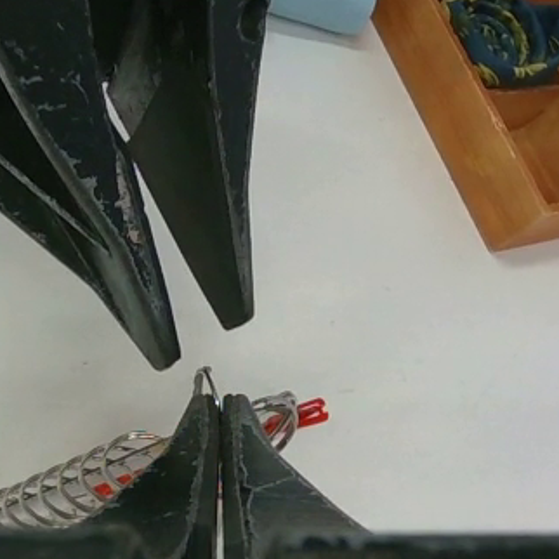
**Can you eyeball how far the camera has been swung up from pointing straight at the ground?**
38°

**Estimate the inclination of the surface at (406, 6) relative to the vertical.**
1°

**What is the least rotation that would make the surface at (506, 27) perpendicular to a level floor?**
72°

